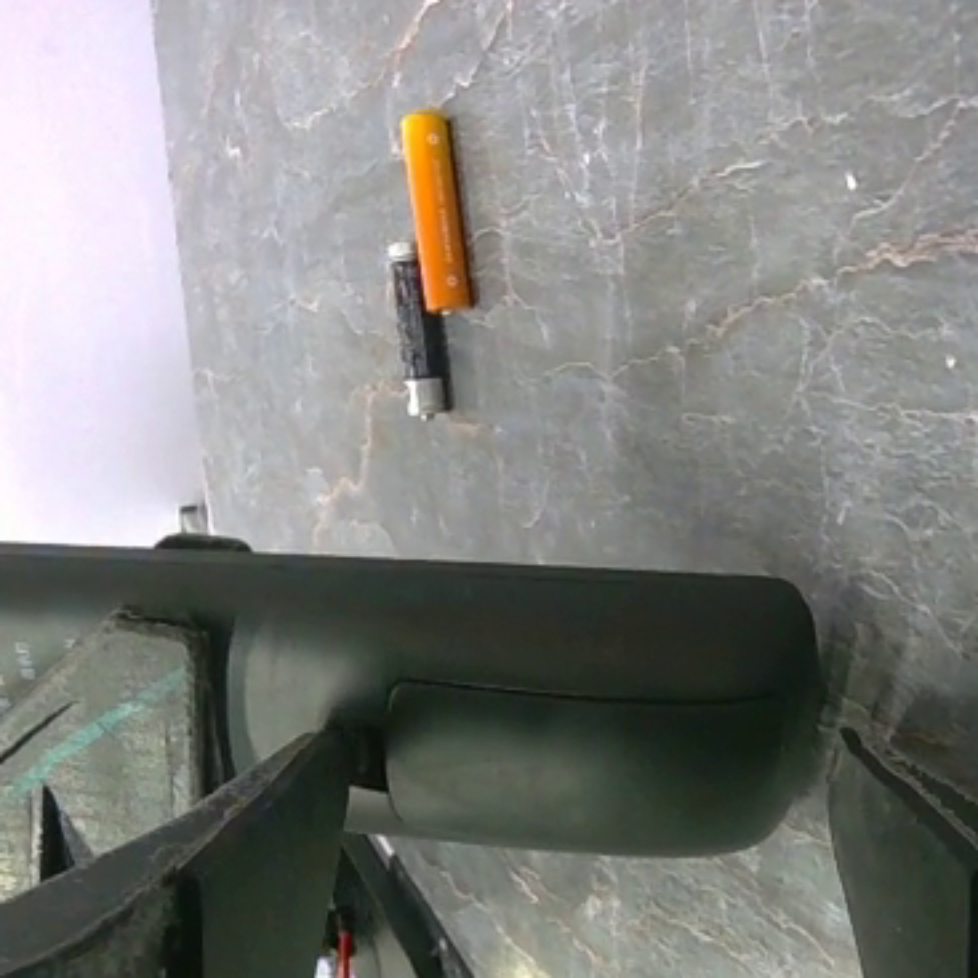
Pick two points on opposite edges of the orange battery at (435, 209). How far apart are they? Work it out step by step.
Real size: about 4.3 cm
Edges: (423, 113), (449, 311)
Size in the image = sqrt((449 - 423)^2 + (311 - 113)^2) = 200 px
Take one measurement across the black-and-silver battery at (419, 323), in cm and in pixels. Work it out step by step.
Real size: about 4.1 cm
Edges: (409, 244), (431, 413)
Size in the image = sqrt((431 - 409)^2 + (413 - 244)^2) = 170 px
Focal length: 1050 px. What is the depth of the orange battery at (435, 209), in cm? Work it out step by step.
Distance = focal length * real size / size in the image = 1050 * 4.3 / 200 = 22.6 cm
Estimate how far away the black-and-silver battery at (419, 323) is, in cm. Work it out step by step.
Distance = focal length * real size / size in the image = 1050 * 4.1 / 170 = 25.3 cm
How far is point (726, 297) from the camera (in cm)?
16.4
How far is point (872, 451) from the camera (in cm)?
14.4
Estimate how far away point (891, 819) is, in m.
0.118
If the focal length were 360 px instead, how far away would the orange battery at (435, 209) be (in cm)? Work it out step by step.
Distance = focal length * real size / size in the image = 360 * 4.3 / 200 = 7.7 cm
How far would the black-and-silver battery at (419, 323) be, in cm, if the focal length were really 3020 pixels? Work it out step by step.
Distance = focal length * real size / size in the image = 3020 * 4.1 / 170 = 72.8 cm
